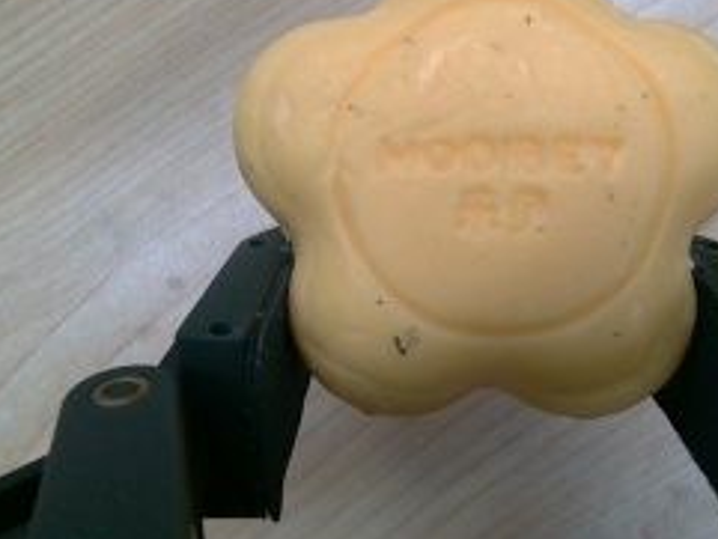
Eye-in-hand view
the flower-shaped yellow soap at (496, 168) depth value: 6.2 cm
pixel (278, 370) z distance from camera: 7.7 cm
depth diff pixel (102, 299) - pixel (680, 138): 8.2 cm
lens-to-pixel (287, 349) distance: 8.1 cm
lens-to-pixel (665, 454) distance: 12.8 cm
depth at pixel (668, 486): 12.8 cm
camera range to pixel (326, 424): 13.8 cm
